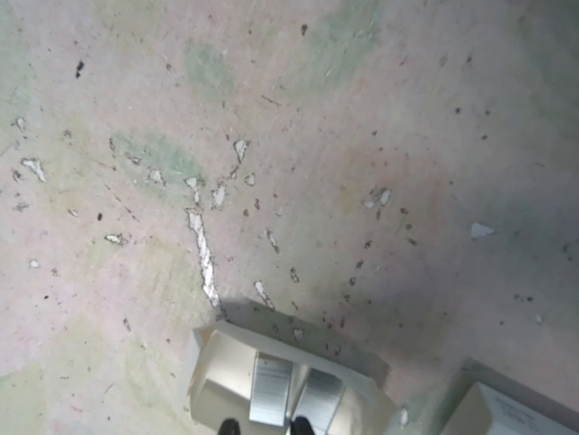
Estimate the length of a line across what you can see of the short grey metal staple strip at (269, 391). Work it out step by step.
True span ≈ 2.4 cm
Endpoints: (265, 425), (275, 357)
Apparent span = √((275 − 265)² + (425 − 357)²) = 69 px
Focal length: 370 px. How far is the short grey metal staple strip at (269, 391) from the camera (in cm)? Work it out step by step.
Distance from the camera = focal length × true span ÷ apparent span = 370 × 2.4 ÷ 69 = 12.9 cm
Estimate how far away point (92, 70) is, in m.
0.122
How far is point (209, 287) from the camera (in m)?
0.128
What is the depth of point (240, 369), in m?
0.130
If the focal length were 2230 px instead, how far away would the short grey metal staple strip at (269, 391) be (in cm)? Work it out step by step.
Distance from the camera = focal length × true span ÷ apparent span = 2230 × 2.4 ÷ 69 = 77.6 cm
